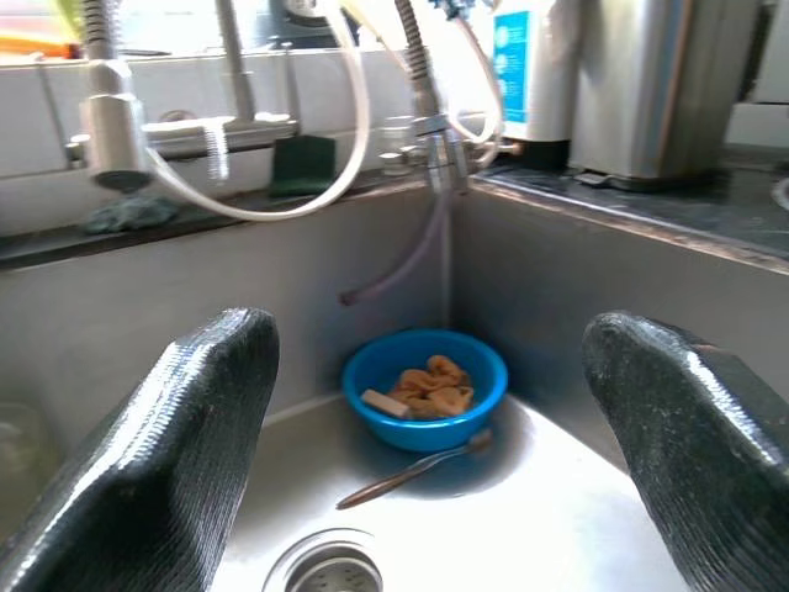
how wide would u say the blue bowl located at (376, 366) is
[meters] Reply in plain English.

About 0.159 m across.

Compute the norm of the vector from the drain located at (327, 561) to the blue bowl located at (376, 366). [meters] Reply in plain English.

Roughly 0.209 m in a straight line.

